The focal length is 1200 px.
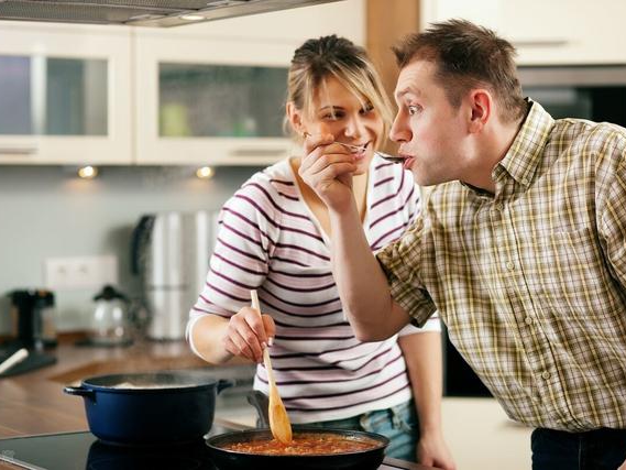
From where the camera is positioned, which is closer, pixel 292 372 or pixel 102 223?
pixel 292 372

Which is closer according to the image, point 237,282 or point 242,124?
point 237,282

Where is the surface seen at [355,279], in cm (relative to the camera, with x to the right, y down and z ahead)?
(7, 7, 202)

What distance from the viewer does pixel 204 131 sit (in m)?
3.68

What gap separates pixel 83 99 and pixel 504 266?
1905mm

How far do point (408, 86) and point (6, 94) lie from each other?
6.00ft

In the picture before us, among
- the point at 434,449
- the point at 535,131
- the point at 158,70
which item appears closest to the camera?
the point at 535,131

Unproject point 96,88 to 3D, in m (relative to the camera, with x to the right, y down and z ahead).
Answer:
(-0.64, -0.43, 3.52)

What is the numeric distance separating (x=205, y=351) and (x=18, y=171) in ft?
6.05

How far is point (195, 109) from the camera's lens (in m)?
3.66

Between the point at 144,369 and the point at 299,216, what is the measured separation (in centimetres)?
134

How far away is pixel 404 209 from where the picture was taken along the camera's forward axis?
2.33m

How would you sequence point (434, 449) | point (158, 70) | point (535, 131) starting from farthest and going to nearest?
point (158, 70) → point (434, 449) → point (535, 131)

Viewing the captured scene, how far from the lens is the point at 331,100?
84.1 inches

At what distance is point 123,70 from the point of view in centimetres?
354

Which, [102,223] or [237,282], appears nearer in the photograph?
[237,282]

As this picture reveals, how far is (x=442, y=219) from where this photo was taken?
2.05 meters

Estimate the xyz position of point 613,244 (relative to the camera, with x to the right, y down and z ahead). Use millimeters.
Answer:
(438, 14, 1749)

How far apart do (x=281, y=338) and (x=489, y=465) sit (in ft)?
4.87

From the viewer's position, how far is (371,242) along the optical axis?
7.40 ft

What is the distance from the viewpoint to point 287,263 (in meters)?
2.19

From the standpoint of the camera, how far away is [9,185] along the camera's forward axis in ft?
12.3

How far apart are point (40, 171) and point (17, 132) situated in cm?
37
